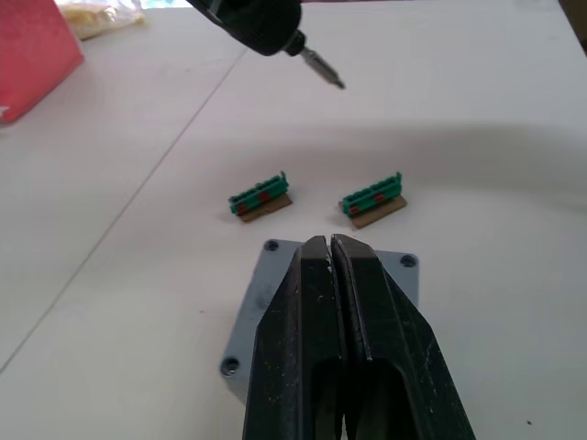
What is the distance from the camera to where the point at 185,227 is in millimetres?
283

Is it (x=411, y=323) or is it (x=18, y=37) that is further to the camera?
(x=18, y=37)

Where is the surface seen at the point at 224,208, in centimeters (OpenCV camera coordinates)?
(-5.5, -0.7, 29.2)

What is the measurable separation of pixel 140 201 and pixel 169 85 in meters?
0.204

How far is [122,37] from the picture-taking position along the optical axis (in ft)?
1.900

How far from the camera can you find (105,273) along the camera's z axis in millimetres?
262

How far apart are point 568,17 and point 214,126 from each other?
45.6 cm

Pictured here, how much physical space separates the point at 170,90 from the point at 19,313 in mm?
294

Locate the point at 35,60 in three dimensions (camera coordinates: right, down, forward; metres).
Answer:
(-0.318, -0.193, 0.444)

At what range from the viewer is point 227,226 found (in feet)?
0.914

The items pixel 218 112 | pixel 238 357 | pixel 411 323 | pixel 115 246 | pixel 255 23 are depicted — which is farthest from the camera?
pixel 218 112

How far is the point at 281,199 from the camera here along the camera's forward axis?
28.8cm

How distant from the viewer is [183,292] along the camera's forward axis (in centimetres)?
24.2

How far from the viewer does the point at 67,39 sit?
1.597ft

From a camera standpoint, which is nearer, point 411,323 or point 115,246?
point 411,323

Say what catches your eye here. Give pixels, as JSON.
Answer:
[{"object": "lid", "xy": [263, 305]}]

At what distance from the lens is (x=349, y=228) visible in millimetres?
264

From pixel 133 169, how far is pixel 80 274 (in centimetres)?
11.7
